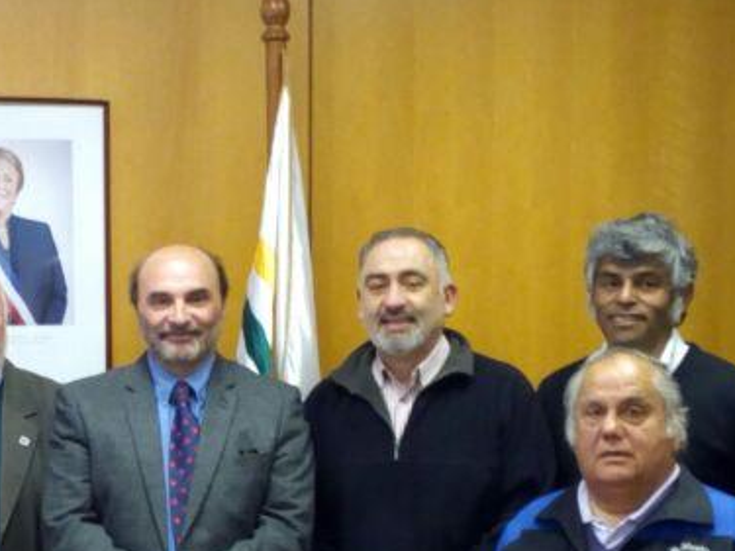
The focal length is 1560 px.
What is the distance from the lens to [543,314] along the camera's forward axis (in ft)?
13.4

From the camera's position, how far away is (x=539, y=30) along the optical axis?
4090 mm

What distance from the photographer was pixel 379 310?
2959 mm

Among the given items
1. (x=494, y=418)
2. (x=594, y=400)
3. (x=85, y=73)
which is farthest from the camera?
(x=85, y=73)

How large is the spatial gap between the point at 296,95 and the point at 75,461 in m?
1.34

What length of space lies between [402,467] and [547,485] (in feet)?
0.90

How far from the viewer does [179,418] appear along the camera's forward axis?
2.94 meters

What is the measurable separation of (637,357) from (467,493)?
0.50 metres

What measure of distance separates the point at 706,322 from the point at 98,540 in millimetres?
2003

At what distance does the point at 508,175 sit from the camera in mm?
4056

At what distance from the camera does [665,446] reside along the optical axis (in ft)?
8.16

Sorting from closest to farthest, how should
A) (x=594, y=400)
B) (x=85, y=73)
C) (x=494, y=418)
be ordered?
(x=594, y=400), (x=494, y=418), (x=85, y=73)

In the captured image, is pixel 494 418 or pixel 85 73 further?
pixel 85 73

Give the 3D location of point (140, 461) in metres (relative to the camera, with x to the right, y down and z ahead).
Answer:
(-0.42, 0.35, 2.86)

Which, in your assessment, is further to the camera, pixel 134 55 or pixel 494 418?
pixel 134 55

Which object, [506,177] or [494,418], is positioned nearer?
[494,418]

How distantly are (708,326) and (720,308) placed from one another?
0.06m

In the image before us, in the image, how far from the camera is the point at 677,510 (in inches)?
97.3

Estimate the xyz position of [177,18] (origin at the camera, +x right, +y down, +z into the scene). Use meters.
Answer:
(-0.46, -0.62, 3.80)

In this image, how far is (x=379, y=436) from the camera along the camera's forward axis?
2953 millimetres

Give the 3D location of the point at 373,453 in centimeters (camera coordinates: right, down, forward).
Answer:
(1, 34, 294)

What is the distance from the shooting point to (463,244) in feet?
13.2

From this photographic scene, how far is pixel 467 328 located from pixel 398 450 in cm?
111
